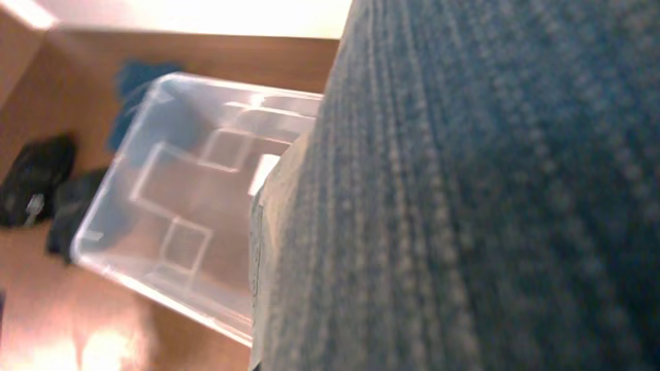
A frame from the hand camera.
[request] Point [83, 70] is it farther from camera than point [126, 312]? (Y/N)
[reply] Y
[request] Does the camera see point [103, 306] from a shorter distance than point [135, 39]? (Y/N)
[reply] Y
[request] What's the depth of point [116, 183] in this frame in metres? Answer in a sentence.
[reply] From the lens, point [116, 183] is about 0.443 metres away.
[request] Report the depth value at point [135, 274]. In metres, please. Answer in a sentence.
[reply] The range from the camera to point [135, 274] is 0.404 metres.
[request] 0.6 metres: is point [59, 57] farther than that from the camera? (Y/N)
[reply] Y
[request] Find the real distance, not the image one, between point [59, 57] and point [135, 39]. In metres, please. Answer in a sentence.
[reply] As the crow flies, point [59, 57] to point [135, 39] is 0.252 metres.
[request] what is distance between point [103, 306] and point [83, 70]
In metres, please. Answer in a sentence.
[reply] The segment joining point [103, 306] and point [83, 70] has a length of 0.583 metres.
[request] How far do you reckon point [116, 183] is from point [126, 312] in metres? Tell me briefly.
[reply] Straight-line distance, point [116, 183] to point [126, 312]: 0.227 metres.
